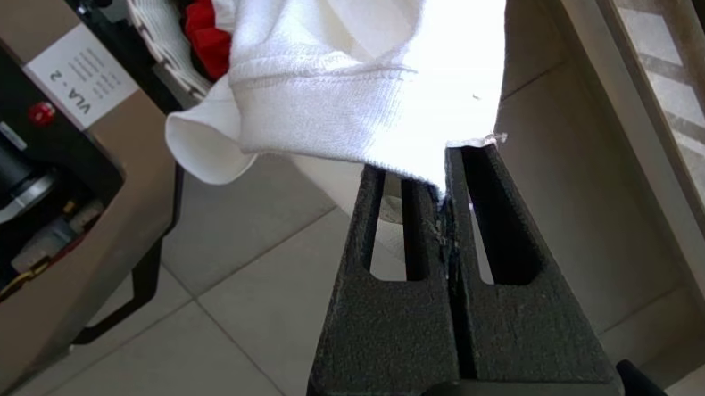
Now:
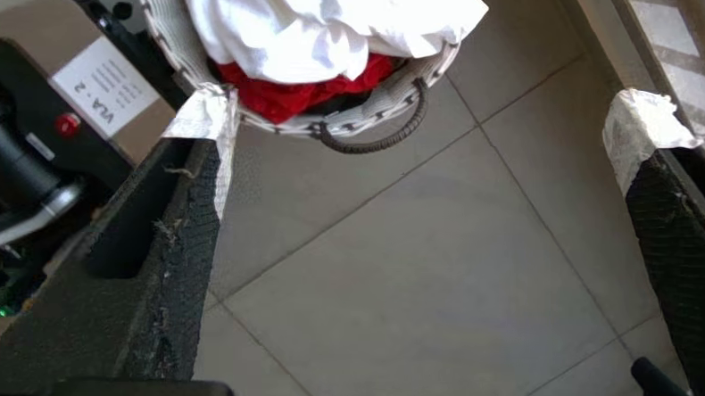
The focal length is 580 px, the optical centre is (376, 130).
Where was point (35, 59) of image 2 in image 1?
[8, 45]
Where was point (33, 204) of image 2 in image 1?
[3, 195]
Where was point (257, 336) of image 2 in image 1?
[230, 334]
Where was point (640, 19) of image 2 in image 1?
[626, 26]
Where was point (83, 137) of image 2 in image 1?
[57, 128]
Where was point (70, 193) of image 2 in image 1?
[42, 184]
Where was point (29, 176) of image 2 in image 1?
[0, 166]
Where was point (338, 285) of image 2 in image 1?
[314, 284]
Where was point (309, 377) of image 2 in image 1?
[282, 376]
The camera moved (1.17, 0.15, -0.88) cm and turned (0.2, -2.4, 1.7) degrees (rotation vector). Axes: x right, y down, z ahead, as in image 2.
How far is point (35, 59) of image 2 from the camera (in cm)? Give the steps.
Same point in image 1: (8, 45)
Lens distortion: small
With the camera's turn undone = (8, 45) rotated by (-0.2, 2.4, -1.7) degrees = (39, 59)
Parallax in x = 39 − 35 = 4 px, too small to triangulate
Depth by eye ≈ 74.6 cm
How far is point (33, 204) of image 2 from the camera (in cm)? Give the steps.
Same point in image 1: (3, 195)
Lens distortion: small
With the camera's turn undone = (3, 195) rotated by (-0.2, 2.4, -1.7) degrees = (38, 206)
Parallax in x = 38 − 33 = 5 px, too small to triangulate
Depth by eye ≈ 85.6 cm
